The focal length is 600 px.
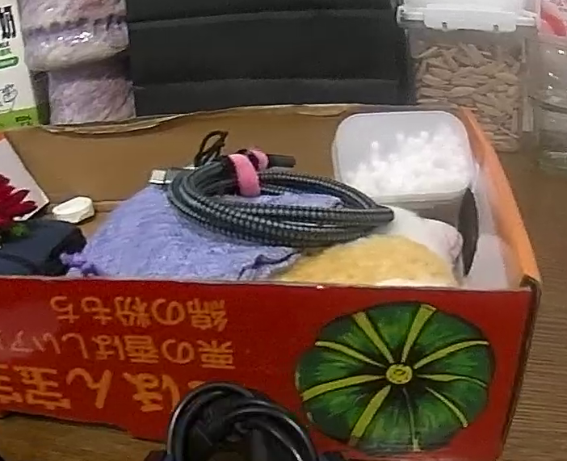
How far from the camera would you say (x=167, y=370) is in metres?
0.19

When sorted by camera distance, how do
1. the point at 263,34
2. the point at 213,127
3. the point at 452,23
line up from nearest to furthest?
the point at 213,127 → the point at 452,23 → the point at 263,34

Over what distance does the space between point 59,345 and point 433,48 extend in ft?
1.35

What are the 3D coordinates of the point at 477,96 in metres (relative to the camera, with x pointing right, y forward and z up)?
(0.168, 0.497, 0.120)

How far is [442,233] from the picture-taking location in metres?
0.26

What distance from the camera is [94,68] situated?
59.2cm

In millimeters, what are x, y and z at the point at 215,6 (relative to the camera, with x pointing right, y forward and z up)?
(-60, 528, 209)

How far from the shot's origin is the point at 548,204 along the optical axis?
15.66 inches

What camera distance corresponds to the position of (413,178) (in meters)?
0.28

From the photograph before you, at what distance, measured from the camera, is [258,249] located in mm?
206

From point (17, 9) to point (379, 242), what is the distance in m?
0.57

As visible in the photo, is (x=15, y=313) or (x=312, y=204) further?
(x=312, y=204)

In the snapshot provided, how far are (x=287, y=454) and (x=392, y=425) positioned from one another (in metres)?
0.05

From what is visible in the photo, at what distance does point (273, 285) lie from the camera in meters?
0.17

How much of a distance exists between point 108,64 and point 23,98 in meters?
0.13

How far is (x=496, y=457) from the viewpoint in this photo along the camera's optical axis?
181 millimetres

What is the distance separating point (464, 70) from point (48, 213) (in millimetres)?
359

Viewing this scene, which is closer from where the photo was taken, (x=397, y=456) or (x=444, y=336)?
(x=444, y=336)

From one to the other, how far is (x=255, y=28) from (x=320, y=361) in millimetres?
417

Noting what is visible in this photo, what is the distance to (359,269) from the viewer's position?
0.644 ft

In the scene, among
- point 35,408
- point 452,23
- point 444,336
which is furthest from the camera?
point 452,23

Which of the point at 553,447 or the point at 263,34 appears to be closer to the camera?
the point at 553,447

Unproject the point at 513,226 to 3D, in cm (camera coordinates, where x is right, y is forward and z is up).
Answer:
(7.6, 18.9, 0.3)
